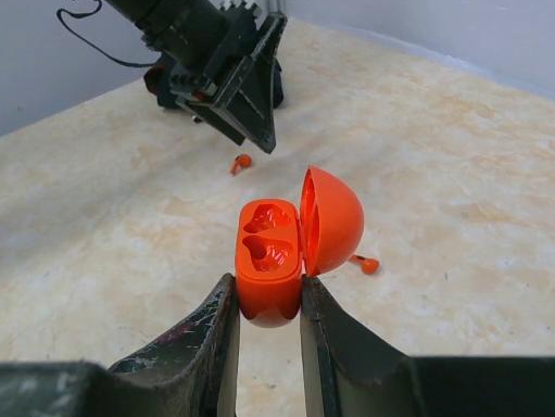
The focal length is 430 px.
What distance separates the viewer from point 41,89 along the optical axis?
27.00 inches

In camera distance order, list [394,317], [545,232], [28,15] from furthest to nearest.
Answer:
[28,15], [545,232], [394,317]

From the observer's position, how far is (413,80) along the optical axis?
0.62m

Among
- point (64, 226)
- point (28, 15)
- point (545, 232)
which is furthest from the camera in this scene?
point (28, 15)

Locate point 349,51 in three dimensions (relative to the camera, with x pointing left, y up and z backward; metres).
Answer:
(-0.119, 0.260, -0.712)

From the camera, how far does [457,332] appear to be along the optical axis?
0.32 metres

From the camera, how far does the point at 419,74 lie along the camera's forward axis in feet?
2.07

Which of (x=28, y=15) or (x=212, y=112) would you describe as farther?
(x=28, y=15)

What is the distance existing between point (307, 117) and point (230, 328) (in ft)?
1.62

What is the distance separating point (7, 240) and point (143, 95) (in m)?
0.31

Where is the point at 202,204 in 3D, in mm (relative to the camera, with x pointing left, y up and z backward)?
(80, 4, -462)

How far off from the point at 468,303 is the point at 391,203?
0.433ft

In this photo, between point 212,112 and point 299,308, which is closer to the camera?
point 299,308

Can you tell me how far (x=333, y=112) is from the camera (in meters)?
0.57

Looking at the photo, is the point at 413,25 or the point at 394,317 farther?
the point at 413,25

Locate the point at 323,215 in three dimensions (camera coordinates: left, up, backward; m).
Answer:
(-0.013, -0.002, -0.120)

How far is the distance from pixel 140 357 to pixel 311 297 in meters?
0.05

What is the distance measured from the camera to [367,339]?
0.09 meters

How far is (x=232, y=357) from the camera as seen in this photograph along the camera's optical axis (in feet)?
0.36

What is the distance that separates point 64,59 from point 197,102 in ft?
1.41

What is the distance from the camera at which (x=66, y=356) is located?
0.34 metres

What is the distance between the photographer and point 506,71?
1.952 ft

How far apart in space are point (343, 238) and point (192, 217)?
0.34 meters
